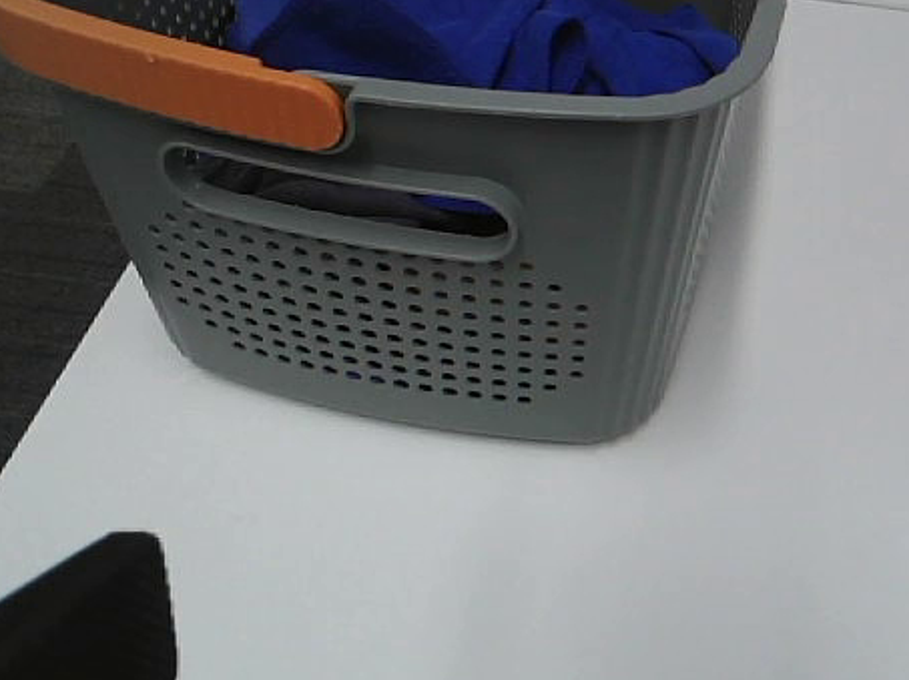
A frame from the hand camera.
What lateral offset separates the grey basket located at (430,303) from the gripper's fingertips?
Left by 4.5 centimetres.
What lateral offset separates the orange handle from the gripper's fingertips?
Left by 12.5 centimetres.
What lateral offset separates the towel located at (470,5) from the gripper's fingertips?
Left by 4.0 centimetres.
